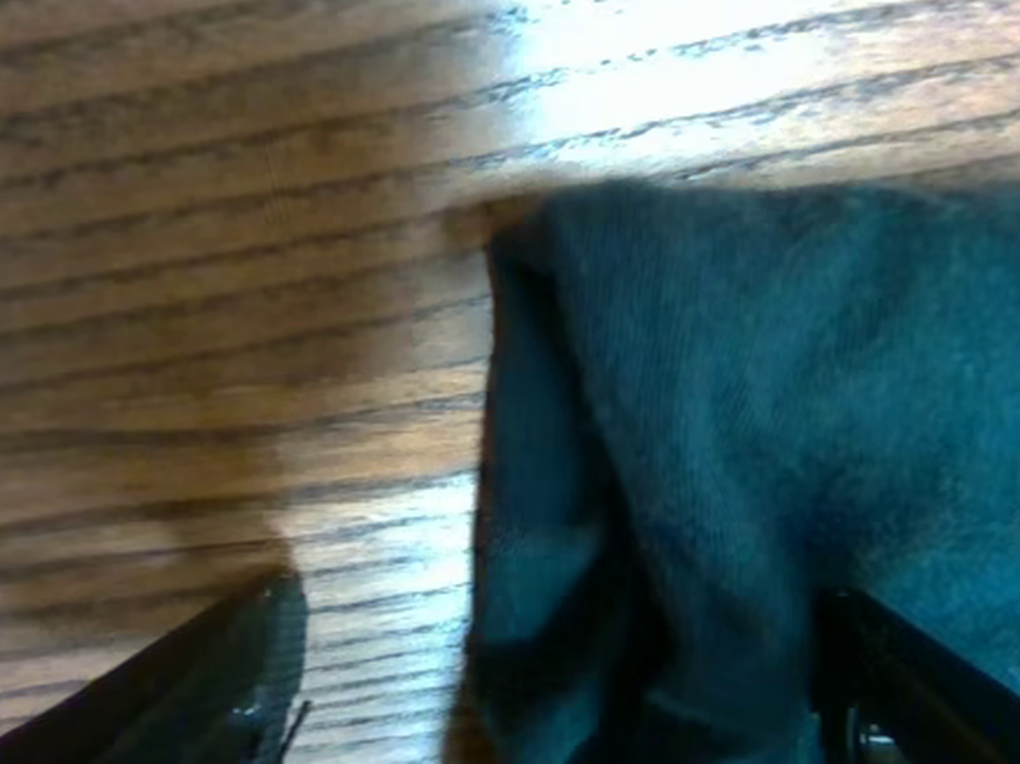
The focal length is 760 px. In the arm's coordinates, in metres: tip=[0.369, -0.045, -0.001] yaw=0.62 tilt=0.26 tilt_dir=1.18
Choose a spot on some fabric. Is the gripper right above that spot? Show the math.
Fabric: pixel (937, 399)
Where the gripper would land: (551, 599)
Error right in the image ≈ 0.048 m
Error up in the image ≈ 0.026 m
Image right, in the arm's axes = (cos(yaw), sin(yaw)) = (cos(0.62), sin(0.62)) = (0.814, 0.581)
Image up, in the arm's axes = (-sin(yaw), cos(yaw)) = (-0.581, 0.814)
Move = error right · image right + error up · image up = 0.048 · (0.814, 0.581) + 0.026 · (-0.581, 0.814) = (0.024, 0.049) m
Target = tip + move = (0.369, -0.045) + (0.024, 0.049) = (0.393, 0.004) m
Length of the move = √(0.024² + 0.049²) = 0.055 m
Lined up (within 0.02 m)? 0.055 ≥ 0.02, so no
